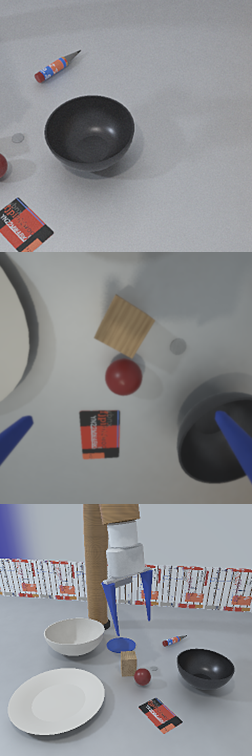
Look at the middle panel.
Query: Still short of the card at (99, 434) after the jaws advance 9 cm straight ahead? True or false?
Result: true
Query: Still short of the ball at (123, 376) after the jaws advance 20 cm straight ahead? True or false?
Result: false
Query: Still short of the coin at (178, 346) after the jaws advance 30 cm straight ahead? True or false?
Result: false
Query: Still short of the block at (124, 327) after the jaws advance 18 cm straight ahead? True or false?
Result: false
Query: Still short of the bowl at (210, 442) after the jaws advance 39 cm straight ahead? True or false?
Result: false
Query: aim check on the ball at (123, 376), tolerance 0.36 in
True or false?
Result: false
